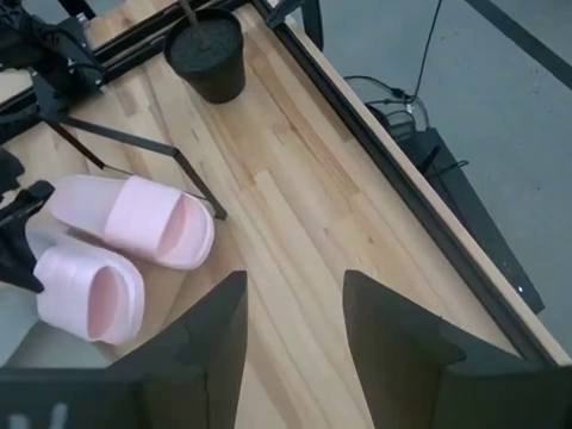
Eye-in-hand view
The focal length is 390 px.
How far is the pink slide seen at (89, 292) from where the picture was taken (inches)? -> ~16.5 in
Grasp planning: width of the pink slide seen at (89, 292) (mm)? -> ~129 mm
